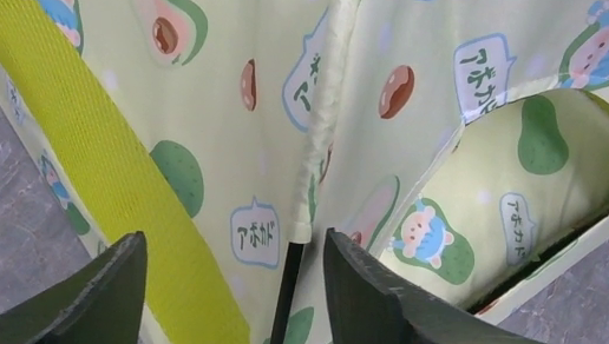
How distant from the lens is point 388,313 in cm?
9.0

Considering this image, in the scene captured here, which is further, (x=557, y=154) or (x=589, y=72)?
(x=557, y=154)

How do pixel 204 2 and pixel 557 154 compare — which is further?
pixel 557 154

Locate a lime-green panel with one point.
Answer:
[87,145]

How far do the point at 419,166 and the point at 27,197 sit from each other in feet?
0.920

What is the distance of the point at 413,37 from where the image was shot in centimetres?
15.9

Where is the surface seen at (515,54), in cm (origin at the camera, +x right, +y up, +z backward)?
(7.6, 4.3, -19.6)

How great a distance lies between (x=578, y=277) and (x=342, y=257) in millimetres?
304

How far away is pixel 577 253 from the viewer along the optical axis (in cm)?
35.9

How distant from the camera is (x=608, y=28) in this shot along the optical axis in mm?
207

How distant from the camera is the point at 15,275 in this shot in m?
0.323

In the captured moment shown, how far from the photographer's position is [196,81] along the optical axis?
0.185 meters

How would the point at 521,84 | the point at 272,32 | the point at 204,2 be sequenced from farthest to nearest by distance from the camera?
1. the point at 521,84
2. the point at 204,2
3. the point at 272,32

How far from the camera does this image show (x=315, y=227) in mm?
144

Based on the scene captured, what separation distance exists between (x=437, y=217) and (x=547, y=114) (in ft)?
0.341

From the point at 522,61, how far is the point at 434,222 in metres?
0.167

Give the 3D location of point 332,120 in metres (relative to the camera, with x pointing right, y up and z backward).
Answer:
(0.007, 0.013, -0.134)

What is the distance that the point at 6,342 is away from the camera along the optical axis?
0.067 meters
